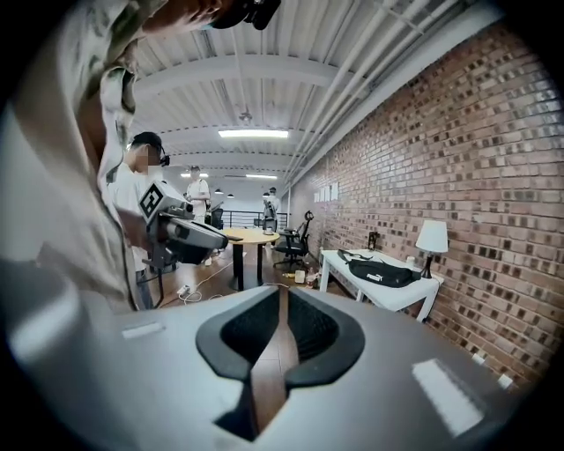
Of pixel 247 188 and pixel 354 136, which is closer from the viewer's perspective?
pixel 354 136

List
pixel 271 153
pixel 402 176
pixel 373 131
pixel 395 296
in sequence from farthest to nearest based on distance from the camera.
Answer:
1. pixel 271 153
2. pixel 373 131
3. pixel 402 176
4. pixel 395 296

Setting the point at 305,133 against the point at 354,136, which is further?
the point at 305,133

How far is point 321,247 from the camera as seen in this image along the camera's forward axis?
8.779 feet

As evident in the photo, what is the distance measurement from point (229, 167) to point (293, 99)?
142.65 inches

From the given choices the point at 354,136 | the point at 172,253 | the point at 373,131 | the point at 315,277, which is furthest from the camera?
the point at 315,277

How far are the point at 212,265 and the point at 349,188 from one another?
106.90 inches

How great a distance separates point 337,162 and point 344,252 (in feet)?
5.45

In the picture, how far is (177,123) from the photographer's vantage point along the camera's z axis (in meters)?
2.15

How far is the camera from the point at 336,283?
1.99 meters

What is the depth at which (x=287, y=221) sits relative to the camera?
16.392 ft

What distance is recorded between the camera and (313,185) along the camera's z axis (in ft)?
10.99

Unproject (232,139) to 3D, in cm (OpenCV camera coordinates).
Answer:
(-139.1, -223.5, 312.0)

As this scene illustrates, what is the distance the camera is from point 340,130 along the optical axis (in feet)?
6.23

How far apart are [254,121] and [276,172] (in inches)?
98.45

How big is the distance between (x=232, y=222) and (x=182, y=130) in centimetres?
328.4

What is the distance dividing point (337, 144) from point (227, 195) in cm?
409.1

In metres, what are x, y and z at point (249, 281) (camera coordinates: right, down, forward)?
(-0.524, 0.907, 1.918)

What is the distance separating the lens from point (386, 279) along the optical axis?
0.58 metres

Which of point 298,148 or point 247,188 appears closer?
point 298,148

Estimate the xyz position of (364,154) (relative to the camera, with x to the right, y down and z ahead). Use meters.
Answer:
(0.993, -0.840, 1.396)

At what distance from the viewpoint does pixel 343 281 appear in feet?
5.90

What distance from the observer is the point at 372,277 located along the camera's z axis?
0.62 meters
